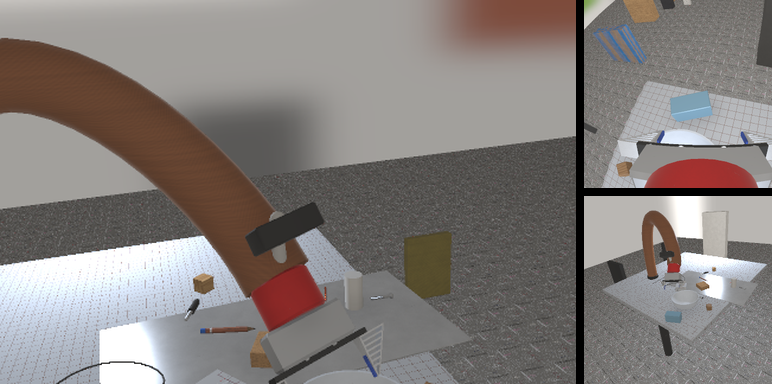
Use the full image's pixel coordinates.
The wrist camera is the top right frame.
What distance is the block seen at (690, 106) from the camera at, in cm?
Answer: around 27.6 cm
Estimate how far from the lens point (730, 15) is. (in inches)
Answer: around 75.9 in
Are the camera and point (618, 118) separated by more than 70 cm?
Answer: yes
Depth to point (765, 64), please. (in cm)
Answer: around 130.5 cm
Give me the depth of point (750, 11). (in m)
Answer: around 1.874 m
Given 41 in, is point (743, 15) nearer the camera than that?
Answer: no
